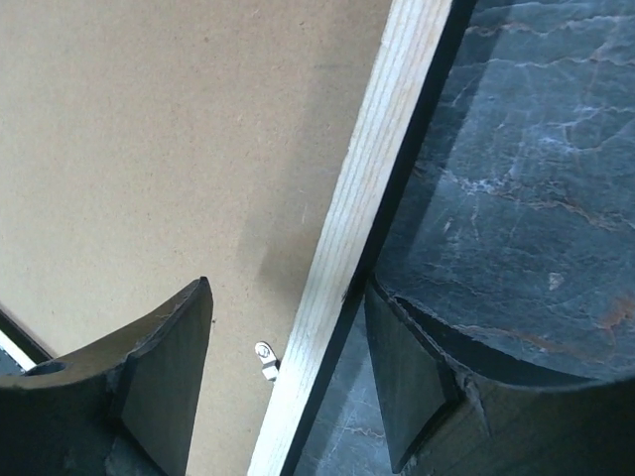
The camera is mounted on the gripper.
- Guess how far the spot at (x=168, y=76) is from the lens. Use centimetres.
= 16.8
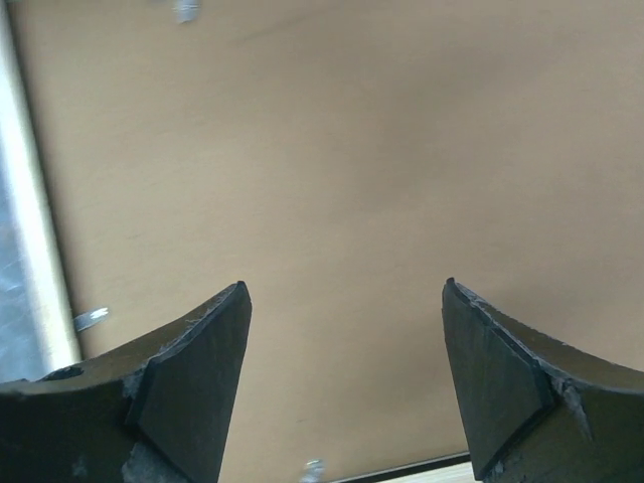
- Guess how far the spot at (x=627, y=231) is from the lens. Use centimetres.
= 24.7
